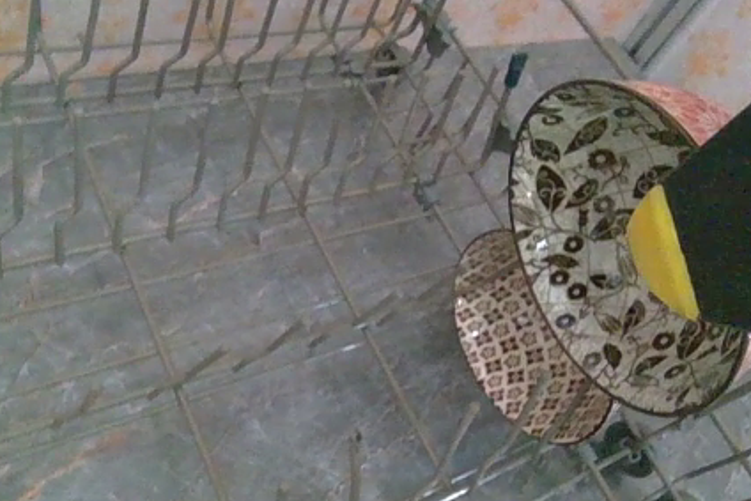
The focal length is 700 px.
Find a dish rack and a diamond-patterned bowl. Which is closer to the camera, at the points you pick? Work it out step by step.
Dish rack: at (154, 135), depth ≈ 45.7 cm
Diamond-patterned bowl: at (518, 374), depth ≈ 39.4 cm
Compare the depths: 39.4 < 45.7
Closer: diamond-patterned bowl
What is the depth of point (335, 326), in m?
0.43
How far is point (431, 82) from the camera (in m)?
0.58
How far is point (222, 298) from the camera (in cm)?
41.1
